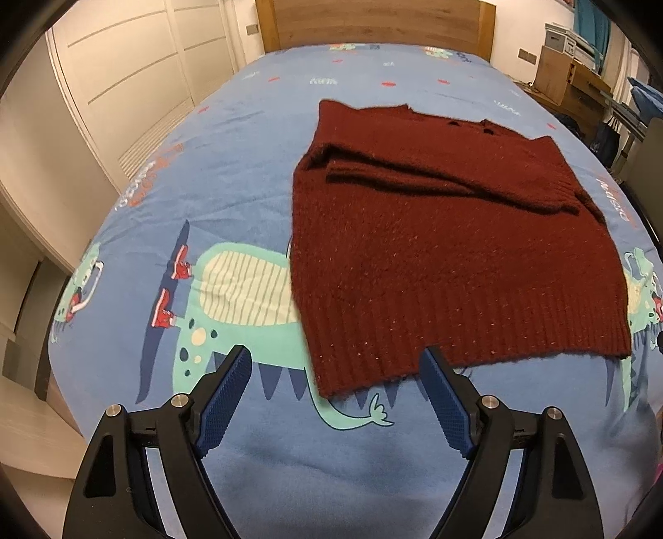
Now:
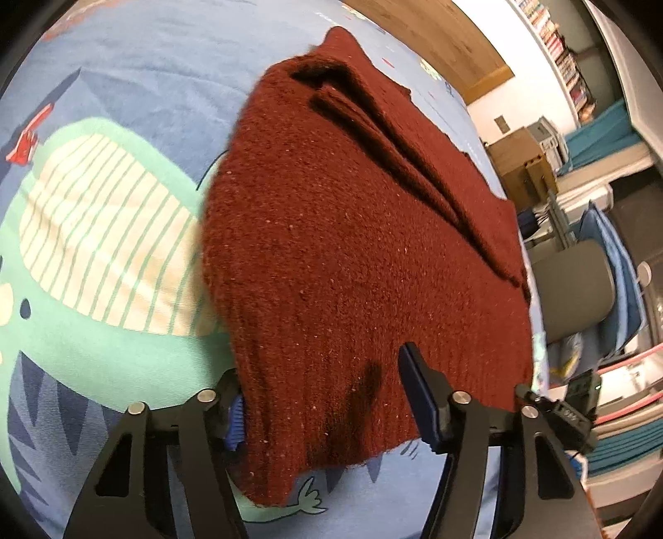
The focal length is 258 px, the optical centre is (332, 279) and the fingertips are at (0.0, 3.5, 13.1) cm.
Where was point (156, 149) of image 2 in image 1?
[259, 247]
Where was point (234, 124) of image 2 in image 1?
[291, 217]
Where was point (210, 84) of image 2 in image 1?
[269, 200]
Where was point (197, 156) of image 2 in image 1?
[280, 242]
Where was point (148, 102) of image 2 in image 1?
[242, 225]
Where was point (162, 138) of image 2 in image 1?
[259, 241]
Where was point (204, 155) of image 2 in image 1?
[283, 240]
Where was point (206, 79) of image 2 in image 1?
[265, 198]
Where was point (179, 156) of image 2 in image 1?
[272, 246]
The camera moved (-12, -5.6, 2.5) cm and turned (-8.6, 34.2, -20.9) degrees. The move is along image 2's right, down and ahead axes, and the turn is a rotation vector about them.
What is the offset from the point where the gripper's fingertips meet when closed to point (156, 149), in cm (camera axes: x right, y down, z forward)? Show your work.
Same point in image 1: (259, 247)
Lens distortion: too large to triangulate
Depth by eye ≈ 11.9 cm
Right of the camera ≈ -11.2 cm
Down from the camera ≈ -8.2 cm
Offset = (right, down, depth) − fingertips = (-11.2, -8.2, 11.9) − (0.0, 3.5, 13.1) = (-11.2, -11.7, -1.2) cm
Between the fingers? no
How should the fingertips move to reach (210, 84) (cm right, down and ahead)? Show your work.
Same point in image 1: (269, 200)
Lens distortion: too large to triangulate
Depth by eye ≈ 15.5 cm
Right of the camera ≈ -10.5 cm
Down from the camera ≈ -16.7 cm
Offset = (right, down, depth) − fingertips = (-10.5, -16.7, 15.5) − (0.0, 3.5, 13.1) = (-10.5, -20.2, 2.4) cm
Between the fingers? no
